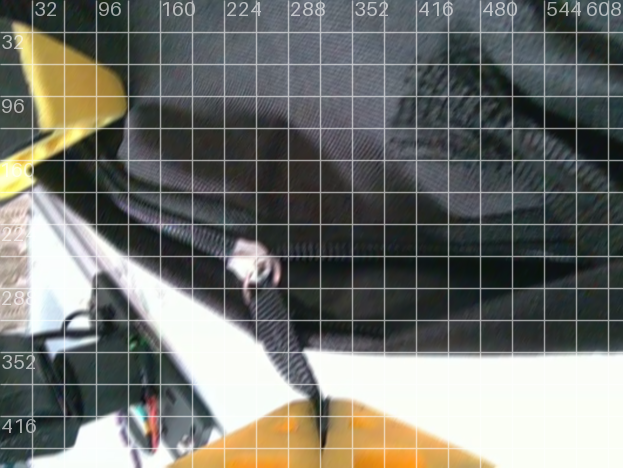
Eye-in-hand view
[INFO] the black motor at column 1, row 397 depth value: 295 millimeters
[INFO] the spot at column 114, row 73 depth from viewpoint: 175 millimeters
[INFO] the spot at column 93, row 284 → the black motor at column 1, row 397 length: 163 millimeters
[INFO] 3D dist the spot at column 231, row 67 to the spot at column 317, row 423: 119 millimeters
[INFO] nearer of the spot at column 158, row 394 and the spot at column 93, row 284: the spot at column 158, row 394
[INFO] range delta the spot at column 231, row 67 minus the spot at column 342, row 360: -85 millimeters
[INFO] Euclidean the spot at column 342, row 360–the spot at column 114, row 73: 169 millimeters
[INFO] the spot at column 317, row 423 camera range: 79 millimeters
